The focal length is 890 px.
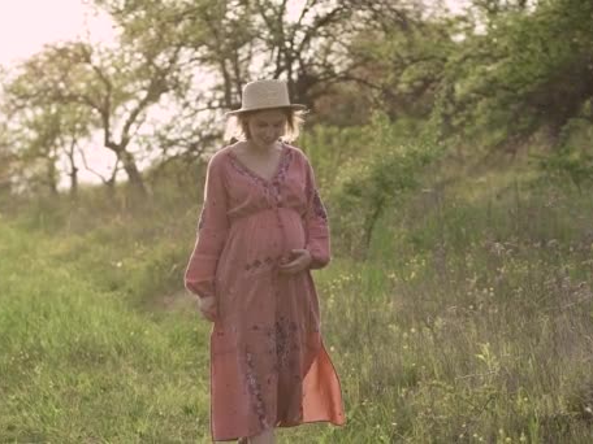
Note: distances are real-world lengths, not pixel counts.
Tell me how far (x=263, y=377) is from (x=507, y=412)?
1224 millimetres

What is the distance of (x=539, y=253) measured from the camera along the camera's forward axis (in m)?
7.83

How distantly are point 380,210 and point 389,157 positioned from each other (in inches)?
26.0

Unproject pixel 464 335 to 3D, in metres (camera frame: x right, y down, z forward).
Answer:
(1.03, 0.70, 5.48)

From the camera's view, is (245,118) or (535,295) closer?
(245,118)

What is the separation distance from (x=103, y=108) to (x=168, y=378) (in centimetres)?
1814

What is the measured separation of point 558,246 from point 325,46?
986 centimetres

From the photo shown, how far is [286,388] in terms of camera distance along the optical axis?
416 cm

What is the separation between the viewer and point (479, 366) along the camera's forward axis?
16.6ft

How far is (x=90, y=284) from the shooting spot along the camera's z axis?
10.6 meters

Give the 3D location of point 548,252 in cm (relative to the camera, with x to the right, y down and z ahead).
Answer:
(221, 27, 791)

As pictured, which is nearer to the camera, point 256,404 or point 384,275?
point 256,404

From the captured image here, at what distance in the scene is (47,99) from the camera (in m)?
23.2

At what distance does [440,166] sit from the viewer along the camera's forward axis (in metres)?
15.1

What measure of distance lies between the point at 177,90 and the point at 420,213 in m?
7.27

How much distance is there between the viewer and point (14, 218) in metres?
22.3

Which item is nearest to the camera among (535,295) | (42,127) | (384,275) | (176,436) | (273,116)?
(273,116)

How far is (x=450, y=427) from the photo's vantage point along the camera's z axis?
4.38 metres

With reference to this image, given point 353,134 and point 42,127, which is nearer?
point 353,134

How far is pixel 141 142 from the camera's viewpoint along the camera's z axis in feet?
54.9

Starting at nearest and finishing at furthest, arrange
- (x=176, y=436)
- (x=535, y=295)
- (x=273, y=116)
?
(x=273, y=116) < (x=176, y=436) < (x=535, y=295)

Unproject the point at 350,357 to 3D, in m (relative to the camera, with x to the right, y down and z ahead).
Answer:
(0.36, 0.91, 6.02)

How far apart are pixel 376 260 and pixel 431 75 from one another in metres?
6.97
